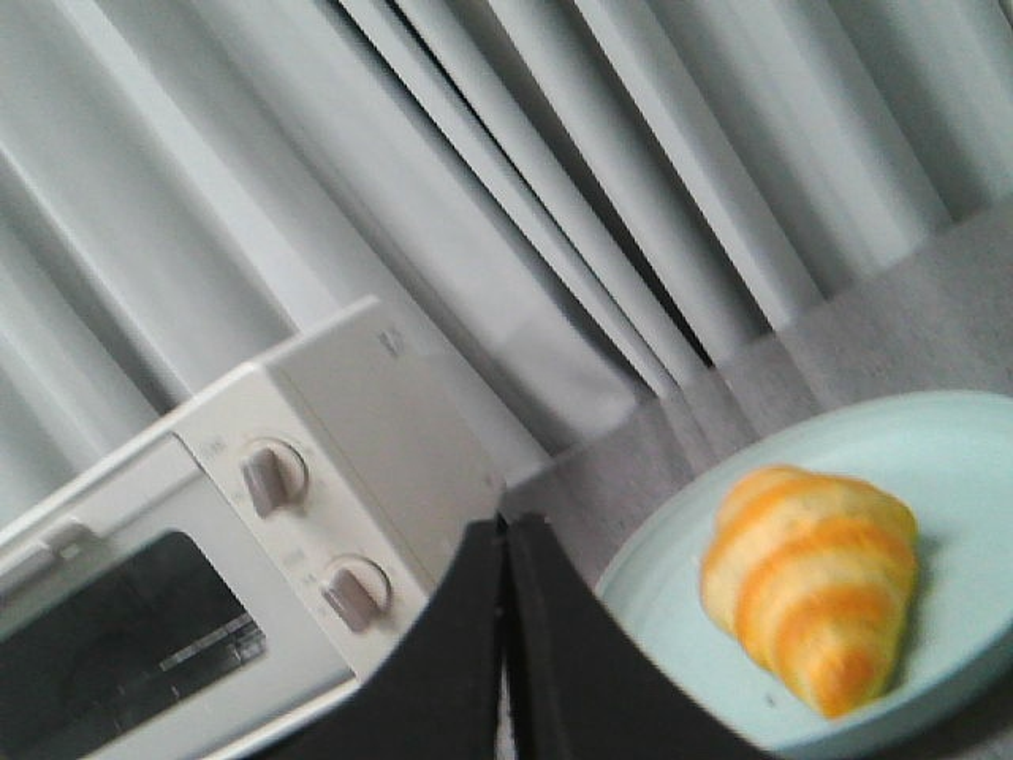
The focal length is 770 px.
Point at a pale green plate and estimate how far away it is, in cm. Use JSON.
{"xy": [937, 450], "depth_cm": 33.0}
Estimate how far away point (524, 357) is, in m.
0.73
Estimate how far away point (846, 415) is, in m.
0.37
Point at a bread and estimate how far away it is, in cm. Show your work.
Pixel: (811, 566)
Endpoints: (782, 680), (833, 476)
Apparent size = √((833 - 782)² + (680 - 476)²) = 210 px
True size ≈ 7.3 cm
Distance from the camera = focal length · true size / apparent size = 770 · 7.3 / 210 = 26.8 cm
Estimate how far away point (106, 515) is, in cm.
42.9
